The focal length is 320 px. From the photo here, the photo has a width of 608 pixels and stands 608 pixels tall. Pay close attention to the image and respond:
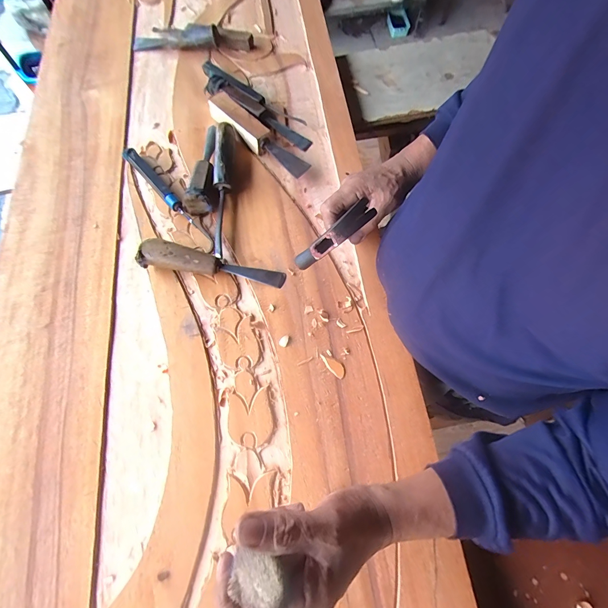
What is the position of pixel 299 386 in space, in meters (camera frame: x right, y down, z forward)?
(-0.006, 0.107, 0.416)

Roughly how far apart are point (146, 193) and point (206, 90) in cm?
23.0

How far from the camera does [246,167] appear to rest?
1.757 ft

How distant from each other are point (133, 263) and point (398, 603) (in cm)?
54.1

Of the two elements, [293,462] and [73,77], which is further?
[73,77]

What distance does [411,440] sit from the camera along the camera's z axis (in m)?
0.389

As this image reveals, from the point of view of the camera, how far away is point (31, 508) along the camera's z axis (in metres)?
0.373

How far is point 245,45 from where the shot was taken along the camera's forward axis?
2.041 ft

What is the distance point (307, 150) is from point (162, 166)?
0.250 m

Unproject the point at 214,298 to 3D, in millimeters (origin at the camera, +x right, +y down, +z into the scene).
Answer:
(-130, -8, 464)

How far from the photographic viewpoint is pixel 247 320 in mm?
450

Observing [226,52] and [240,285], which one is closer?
[240,285]

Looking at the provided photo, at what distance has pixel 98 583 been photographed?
351mm

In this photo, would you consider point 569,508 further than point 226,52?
No

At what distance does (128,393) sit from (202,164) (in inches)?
14.27

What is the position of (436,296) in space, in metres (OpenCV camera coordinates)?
(0.131, -0.008, 0.316)

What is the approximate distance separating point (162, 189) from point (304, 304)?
0.966ft

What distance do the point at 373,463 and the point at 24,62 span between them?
2328 mm

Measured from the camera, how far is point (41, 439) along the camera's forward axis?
1.310 ft

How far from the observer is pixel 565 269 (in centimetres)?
19.6

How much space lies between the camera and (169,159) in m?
0.555

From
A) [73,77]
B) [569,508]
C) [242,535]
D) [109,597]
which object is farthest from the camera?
[73,77]

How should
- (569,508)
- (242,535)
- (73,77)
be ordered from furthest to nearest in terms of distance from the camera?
(73,77)
(569,508)
(242,535)
